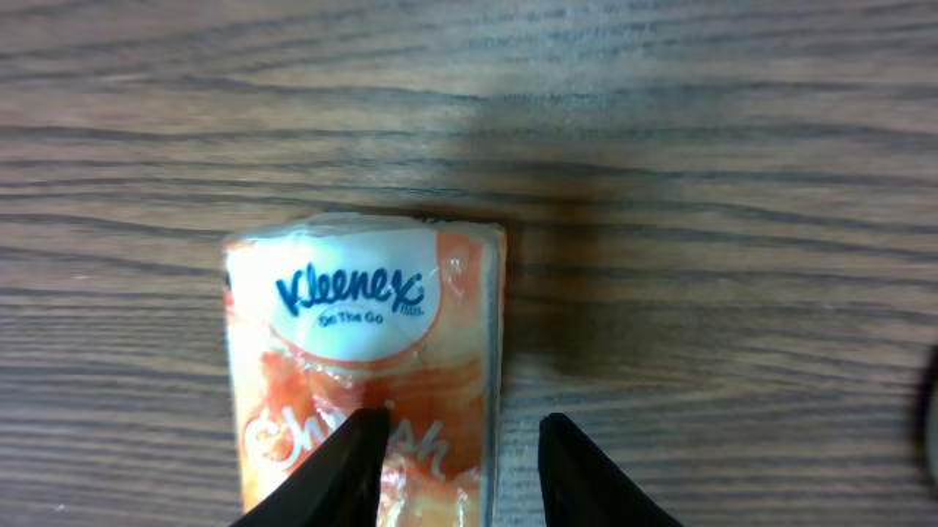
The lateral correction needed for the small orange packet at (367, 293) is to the left.
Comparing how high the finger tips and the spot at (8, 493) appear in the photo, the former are higher.
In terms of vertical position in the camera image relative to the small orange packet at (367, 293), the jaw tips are further down.
